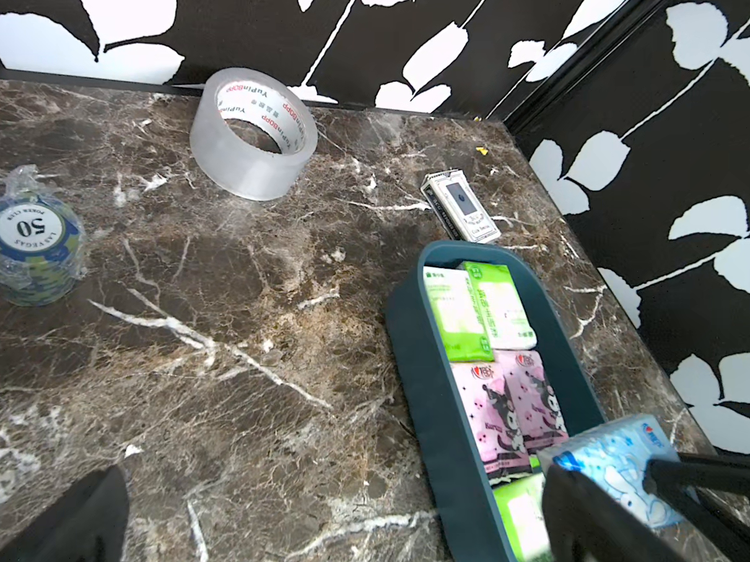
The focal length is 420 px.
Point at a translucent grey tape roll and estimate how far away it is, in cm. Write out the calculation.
Pixel: (243, 95)
Endpoints: (217, 182), (281, 84)
Size in pixels = sqrt((281 - 217)**2 + (182 - 84)**2) = 117 px
Physical size ~ 10.5 cm
Depth = focal length * physical size / size in pixels = 420 * 10.5 / 117 = 37.7 cm
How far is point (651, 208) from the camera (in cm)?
64.5
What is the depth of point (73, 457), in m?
0.213
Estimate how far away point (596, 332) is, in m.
0.543
